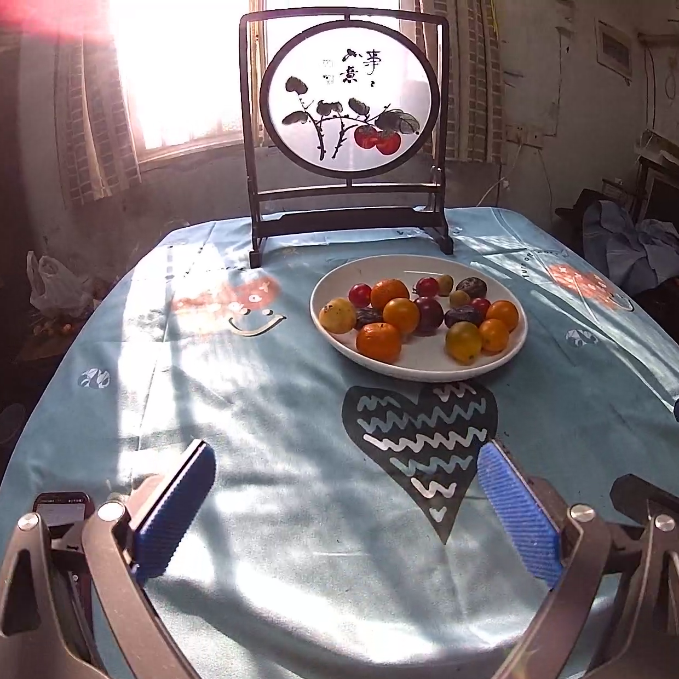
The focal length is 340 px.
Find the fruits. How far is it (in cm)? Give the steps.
Location: (426, 318)
Endpoints: (429, 298), (429, 335)
Span in pixels = 335 − 298 = 37 px
True span ≈ 4.2 cm
Distance from the camera = focal length × true span ÷ span in pixels = 340 × 4.2 ÷ 37 = 38.6 cm
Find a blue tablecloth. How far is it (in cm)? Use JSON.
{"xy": [264, 427], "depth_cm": 28.9}
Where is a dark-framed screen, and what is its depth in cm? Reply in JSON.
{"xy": [349, 118], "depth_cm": 48.0}
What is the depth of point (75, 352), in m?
0.348
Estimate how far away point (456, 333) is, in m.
0.330
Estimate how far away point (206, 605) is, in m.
0.163
